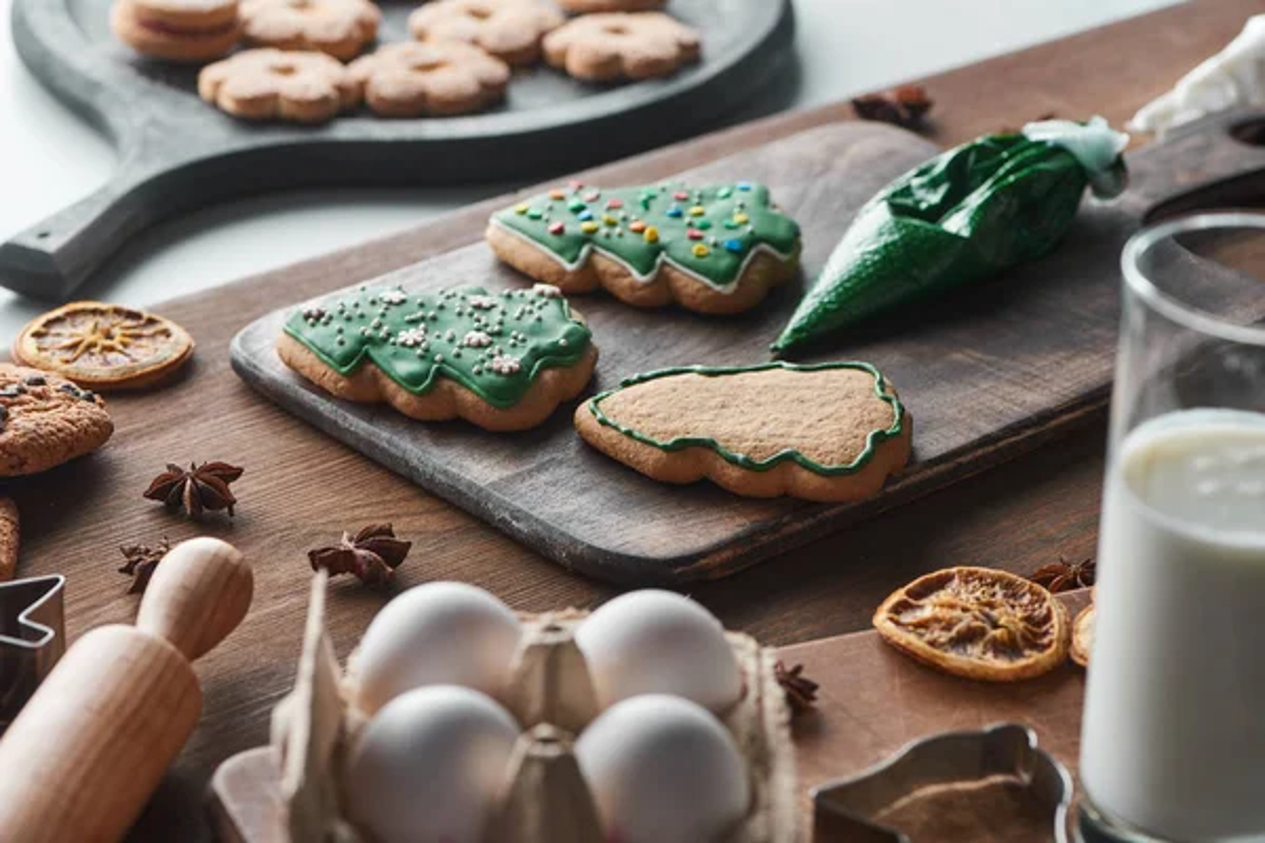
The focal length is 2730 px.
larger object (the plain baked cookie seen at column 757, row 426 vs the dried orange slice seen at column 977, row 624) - The plain baked cookie
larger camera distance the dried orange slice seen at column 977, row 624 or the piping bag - The piping bag
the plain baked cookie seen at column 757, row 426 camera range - 83.2cm
